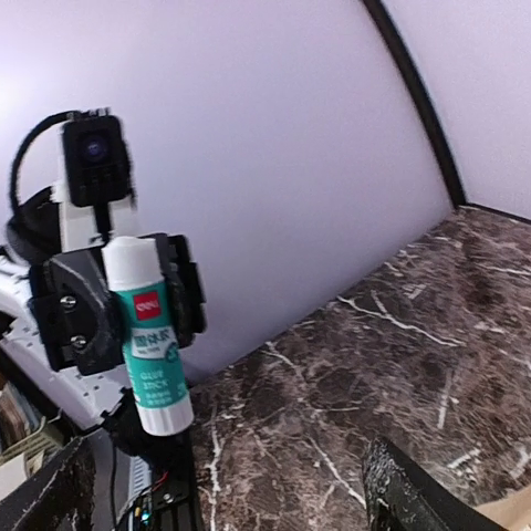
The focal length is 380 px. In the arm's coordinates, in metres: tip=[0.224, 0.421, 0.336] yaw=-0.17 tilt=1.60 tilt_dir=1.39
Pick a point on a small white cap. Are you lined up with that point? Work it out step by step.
Small white cap: pixel (131, 257)
Spot straight below the gripper: below the picture
Offset right in the picture ≈ -0.018 m
Offset up in the picture ≈ 0.067 m
Picture right, in the arm's axes = (cos(yaw), sin(yaw)) = (cos(-0.17), sin(-0.17)) = (0.986, -0.169)
Picture up, in the arm's axes = (-sin(yaw), cos(yaw)) = (0.169, 0.986)
Move = offset right * picture right + offset up * picture up = -0.018 * (0.986, -0.169) + 0.067 * (0.169, 0.986) = (-0.006, 0.069) m
Goal = tip + move = (0.224, 0.421) + (-0.006, 0.069) = (0.218, 0.490) m
Distance to move = sqrt((-0.006)^2 + 0.069^2) = 0.069 m
Lined up (within 0.02 m)? 0.069 >= 0.02, so no
